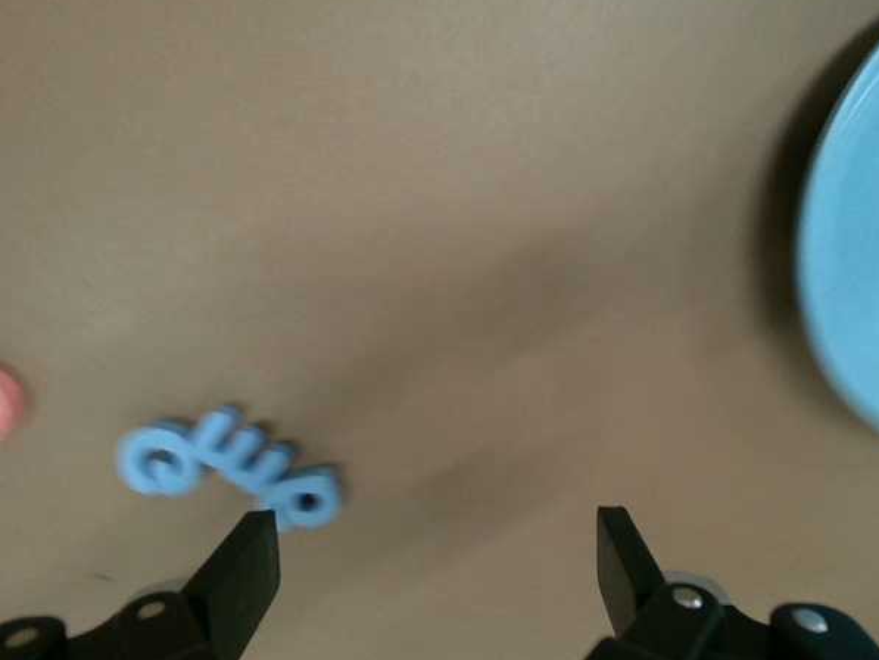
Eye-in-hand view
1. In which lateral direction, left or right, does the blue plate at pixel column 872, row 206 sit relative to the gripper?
right
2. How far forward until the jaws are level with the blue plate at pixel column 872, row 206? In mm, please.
71
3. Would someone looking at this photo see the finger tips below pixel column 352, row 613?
no
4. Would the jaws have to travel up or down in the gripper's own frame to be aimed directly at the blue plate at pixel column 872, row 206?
up
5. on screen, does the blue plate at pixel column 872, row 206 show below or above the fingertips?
above
